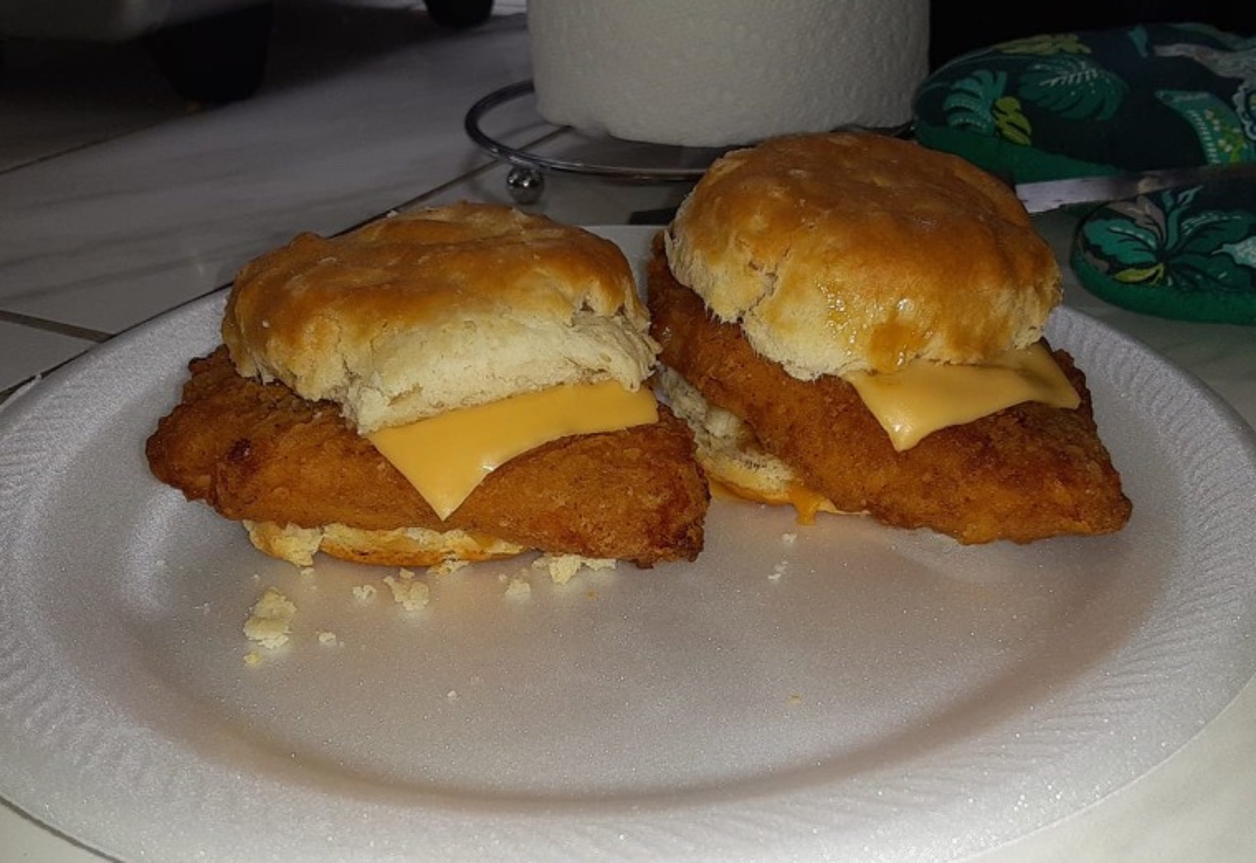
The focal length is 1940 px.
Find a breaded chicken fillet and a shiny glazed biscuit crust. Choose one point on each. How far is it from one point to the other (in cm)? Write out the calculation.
Breaded chicken fillet: at (440, 397), depth ≈ 39.0 cm
Shiny glazed biscuit crust: at (438, 313), depth ≈ 38.9 cm
Offset across the image ≈ 1.7 cm
Depth offset = 39.0 − 38.9 = 0.1 cm
Total distance = √(offset across the image² + depth offset²) = √(1.7² + 0.1²) = 1.7 cm
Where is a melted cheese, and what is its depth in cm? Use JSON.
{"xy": [503, 433], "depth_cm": 39.4}
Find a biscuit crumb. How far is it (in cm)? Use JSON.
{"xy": [569, 566], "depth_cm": 40.4}
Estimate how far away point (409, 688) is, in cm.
37.2
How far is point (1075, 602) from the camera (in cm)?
39.1
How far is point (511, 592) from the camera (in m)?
0.400
